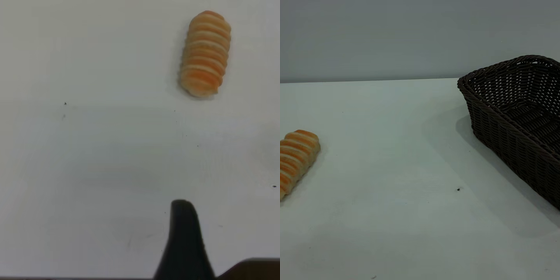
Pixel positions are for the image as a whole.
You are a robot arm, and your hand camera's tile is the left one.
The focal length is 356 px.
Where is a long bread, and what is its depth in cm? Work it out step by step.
Position in the image: (206, 53)
Edges: (183, 50), (227, 58)
Size in the image = √((227 - 183)² + (58 - 50)²) = 45 px
Actual size ≈ 6.4 cm
Distance = focal length · actual size / size in the image = 356 · 6.4 / 45 = 50.6 cm
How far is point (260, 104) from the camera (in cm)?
50.9
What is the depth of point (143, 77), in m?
0.523
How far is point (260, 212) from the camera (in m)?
0.437
